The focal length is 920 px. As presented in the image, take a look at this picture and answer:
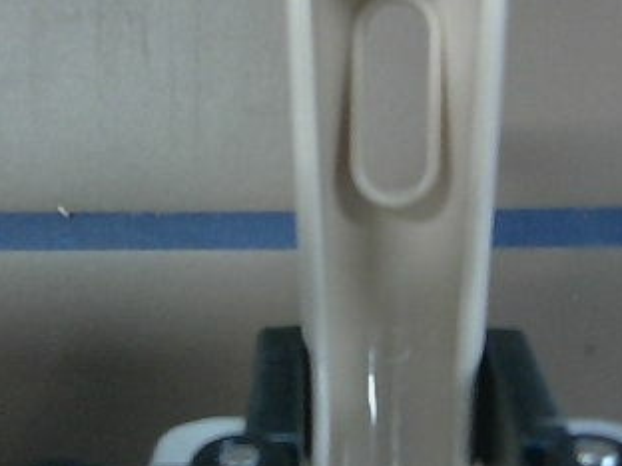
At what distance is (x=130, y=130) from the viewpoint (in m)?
0.237

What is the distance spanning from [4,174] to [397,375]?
12.8 cm

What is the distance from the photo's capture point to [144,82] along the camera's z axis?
237mm

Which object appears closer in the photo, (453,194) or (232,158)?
(453,194)

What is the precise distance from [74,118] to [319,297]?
0.381ft

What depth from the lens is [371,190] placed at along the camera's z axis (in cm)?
16.3

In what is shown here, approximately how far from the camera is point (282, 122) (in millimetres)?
233

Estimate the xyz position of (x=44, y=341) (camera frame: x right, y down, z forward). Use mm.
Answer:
(-68, 27, 238)

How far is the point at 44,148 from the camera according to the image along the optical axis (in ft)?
0.785

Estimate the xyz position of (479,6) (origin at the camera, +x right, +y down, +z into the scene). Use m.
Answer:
(0.028, -0.038, 0.151)

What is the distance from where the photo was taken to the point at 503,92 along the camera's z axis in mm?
226

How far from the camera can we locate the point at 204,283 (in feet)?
0.766

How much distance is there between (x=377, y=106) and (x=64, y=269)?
90 mm

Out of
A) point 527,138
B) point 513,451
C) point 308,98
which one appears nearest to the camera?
point 513,451

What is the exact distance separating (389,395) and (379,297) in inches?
0.69

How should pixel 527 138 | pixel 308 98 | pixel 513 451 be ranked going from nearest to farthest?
pixel 513 451
pixel 308 98
pixel 527 138

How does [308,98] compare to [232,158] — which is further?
[232,158]

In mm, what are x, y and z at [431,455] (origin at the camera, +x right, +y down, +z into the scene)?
(21, 39, 163)

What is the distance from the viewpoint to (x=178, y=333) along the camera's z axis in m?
0.234

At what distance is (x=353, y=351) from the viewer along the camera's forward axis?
0.163 meters

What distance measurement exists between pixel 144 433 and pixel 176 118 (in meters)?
0.080

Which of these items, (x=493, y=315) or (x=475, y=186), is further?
(x=493, y=315)

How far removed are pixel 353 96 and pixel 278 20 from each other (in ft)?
0.258
